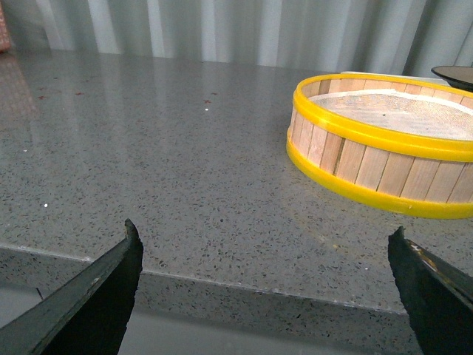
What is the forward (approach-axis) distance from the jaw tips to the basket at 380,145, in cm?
12.8

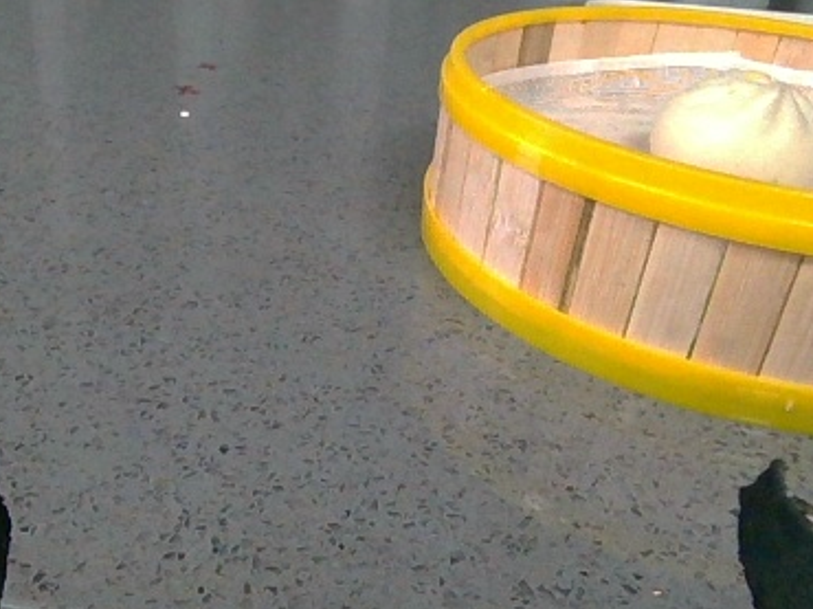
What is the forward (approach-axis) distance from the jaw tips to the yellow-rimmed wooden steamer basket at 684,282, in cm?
12.9

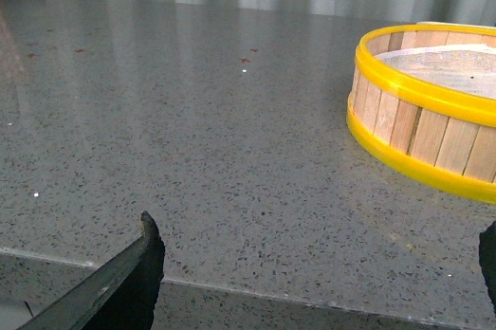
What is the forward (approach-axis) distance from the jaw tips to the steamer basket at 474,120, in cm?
12.5

